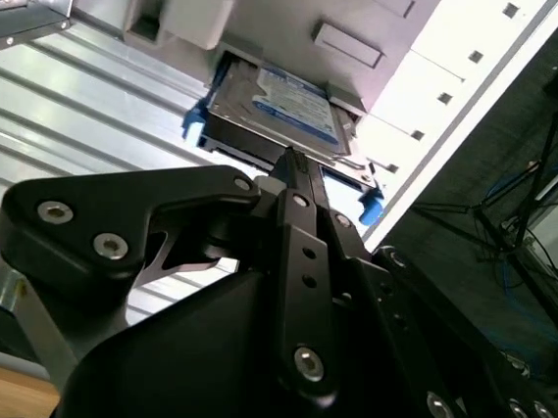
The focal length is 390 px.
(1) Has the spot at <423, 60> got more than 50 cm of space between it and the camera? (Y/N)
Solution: N
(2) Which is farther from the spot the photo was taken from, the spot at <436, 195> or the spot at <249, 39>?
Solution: The spot at <436, 195>
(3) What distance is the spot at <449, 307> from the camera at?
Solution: 10.7 cm
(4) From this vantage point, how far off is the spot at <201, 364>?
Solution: 6.3 cm
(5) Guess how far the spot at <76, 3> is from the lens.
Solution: 30.5 cm
